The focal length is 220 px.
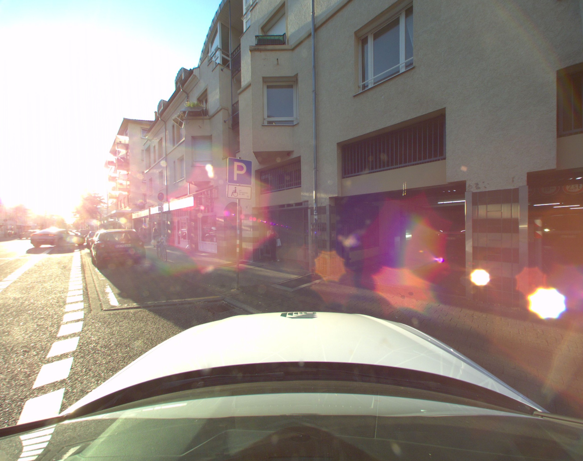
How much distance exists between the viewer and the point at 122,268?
28.7ft

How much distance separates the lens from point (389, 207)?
1001 cm

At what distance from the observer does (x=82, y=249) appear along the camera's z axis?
17854 mm

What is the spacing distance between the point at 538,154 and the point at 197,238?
1472cm

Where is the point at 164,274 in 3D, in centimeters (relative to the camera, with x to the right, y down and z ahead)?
(-446, 153, 742)

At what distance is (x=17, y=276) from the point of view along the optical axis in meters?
7.40

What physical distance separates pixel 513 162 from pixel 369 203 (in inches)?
191

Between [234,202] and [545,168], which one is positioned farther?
[234,202]

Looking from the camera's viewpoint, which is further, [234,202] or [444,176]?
[234,202]

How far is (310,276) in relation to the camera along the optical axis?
6.55 metres

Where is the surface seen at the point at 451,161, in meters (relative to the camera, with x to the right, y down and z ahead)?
(3.12, -1.32, 4.36)

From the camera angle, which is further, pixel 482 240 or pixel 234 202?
pixel 234 202

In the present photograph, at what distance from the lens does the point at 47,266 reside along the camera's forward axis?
30.9ft

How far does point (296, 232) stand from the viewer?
9.49 meters

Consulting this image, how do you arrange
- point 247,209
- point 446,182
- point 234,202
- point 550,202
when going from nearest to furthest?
point 446,182
point 247,209
point 234,202
point 550,202

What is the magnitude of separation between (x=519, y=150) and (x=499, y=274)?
2.14 metres

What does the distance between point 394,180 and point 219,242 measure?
9.02m

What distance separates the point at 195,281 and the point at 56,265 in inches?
323

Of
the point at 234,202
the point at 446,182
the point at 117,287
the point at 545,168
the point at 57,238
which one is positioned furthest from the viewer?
the point at 57,238

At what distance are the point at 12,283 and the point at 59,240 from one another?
1842 cm

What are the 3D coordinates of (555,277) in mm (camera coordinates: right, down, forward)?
(6516, 1204, 5467)

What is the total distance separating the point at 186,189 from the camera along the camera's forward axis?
573 inches

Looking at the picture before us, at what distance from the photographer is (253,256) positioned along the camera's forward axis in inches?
369
